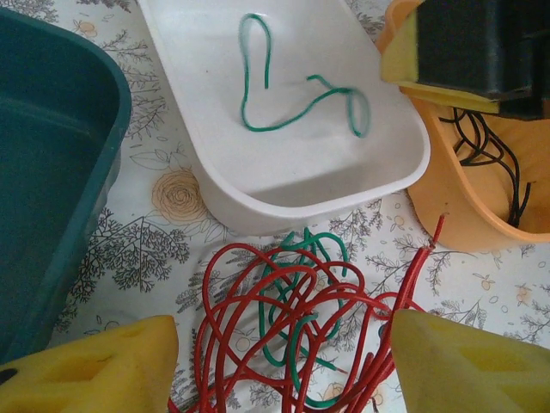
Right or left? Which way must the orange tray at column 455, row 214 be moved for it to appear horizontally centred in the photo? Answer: left
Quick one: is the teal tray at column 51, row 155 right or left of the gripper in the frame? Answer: left
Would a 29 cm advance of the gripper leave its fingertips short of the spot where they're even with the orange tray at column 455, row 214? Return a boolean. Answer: false
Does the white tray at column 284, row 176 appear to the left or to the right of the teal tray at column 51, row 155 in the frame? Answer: right
